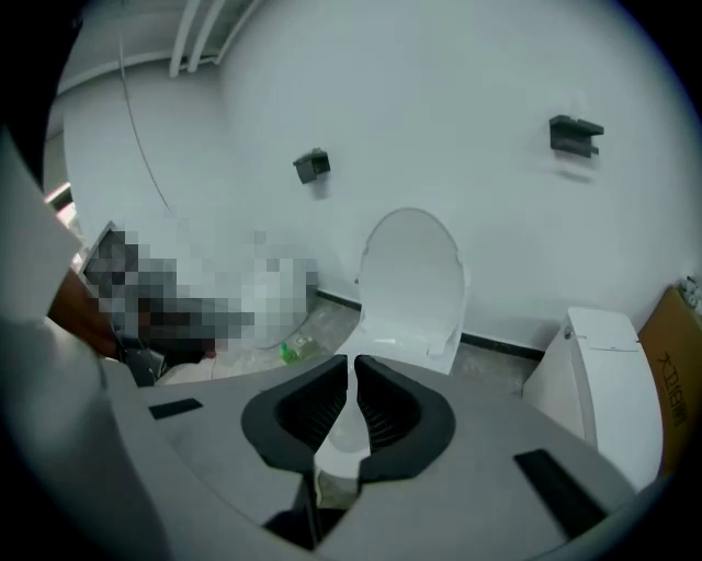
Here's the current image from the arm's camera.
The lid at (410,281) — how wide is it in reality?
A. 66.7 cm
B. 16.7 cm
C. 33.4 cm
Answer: C.
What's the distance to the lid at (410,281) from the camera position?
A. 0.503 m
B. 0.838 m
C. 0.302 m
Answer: A.
